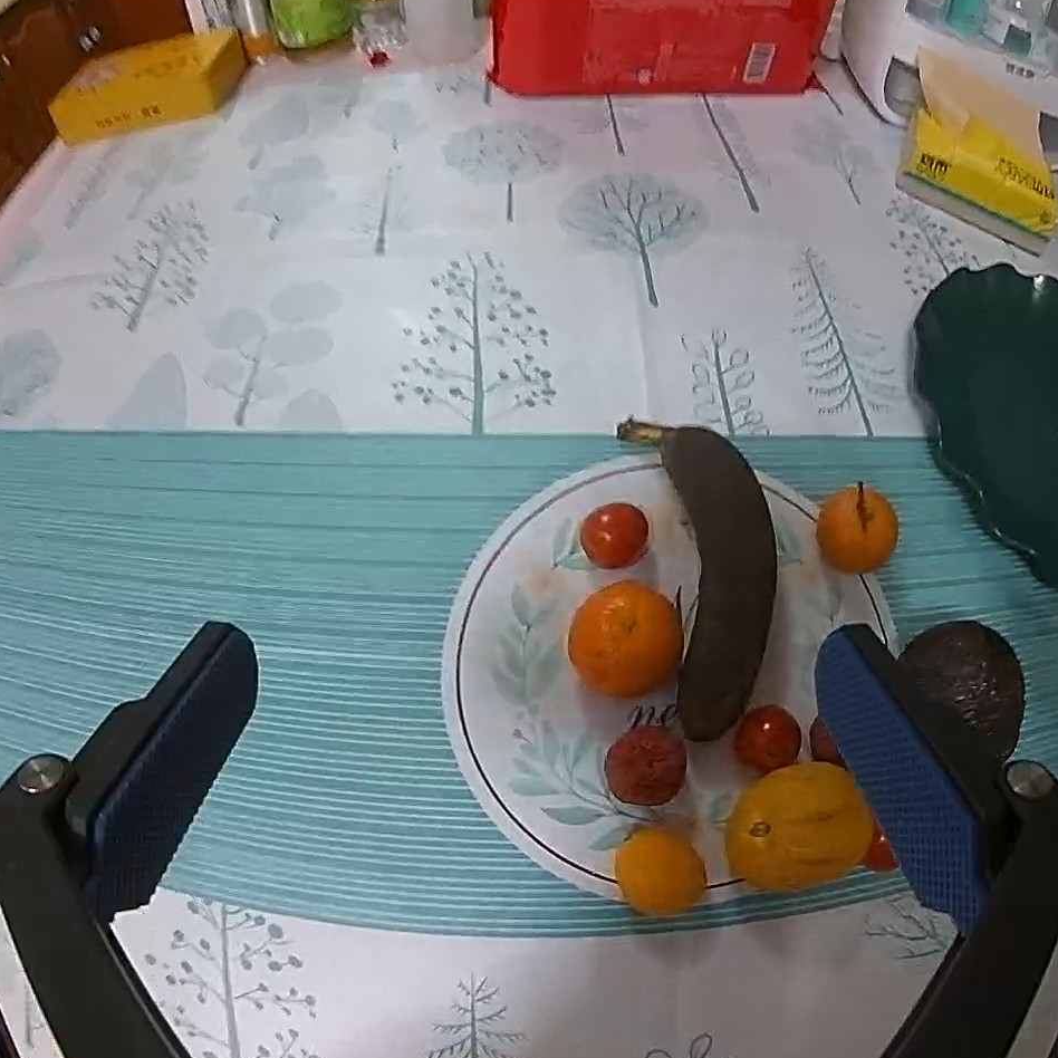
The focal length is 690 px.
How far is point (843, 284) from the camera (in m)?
0.392
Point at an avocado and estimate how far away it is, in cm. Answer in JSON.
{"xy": [967, 674], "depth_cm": 21.3}
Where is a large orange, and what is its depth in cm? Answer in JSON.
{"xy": [623, 638], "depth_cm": 24.4}
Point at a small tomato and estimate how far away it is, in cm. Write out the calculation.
Position in the image: (614, 532)
Endpoints: (578, 536), (650, 536)
Span in pixels = 650 - 578 = 72 px
Physical span: about 3.0 cm
Distance from the camera = focal length * physical span / span in pixels = 690 * 3.0 / 72 = 28.8 cm
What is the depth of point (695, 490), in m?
0.290
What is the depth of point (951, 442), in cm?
30.4
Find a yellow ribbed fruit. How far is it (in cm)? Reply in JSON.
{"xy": [798, 826], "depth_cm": 19.6}
